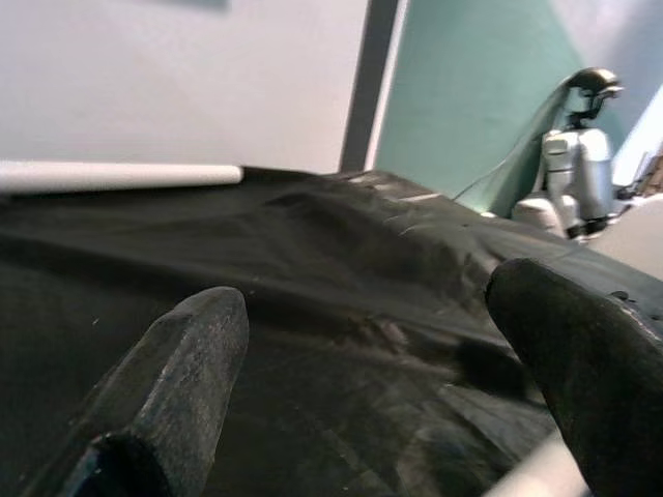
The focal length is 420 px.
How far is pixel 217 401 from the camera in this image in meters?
0.08

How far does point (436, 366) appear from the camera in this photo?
12.52 inches

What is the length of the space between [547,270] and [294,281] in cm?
31.2

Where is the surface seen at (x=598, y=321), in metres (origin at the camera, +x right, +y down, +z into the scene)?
(0.043, 0.012, 0.069)

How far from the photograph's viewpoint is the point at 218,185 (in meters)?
0.60

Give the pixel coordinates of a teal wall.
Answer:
(466, 94)

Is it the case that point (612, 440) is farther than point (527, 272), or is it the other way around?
point (527, 272)

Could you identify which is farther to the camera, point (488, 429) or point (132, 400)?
point (488, 429)

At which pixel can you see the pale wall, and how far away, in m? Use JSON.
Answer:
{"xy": [177, 84], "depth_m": 0.626}

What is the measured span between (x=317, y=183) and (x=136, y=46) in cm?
31.1

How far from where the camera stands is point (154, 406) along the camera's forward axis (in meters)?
0.06

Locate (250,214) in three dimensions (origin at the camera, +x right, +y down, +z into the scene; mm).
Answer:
(-106, -39, 514)

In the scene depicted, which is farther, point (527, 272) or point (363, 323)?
point (363, 323)

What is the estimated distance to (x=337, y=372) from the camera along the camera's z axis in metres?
0.30

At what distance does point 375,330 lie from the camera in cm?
34.2

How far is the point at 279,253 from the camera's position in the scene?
0.43 metres

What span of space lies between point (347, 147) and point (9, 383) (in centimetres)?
78.1

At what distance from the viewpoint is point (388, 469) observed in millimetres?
230

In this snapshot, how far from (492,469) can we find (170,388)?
0.24 meters
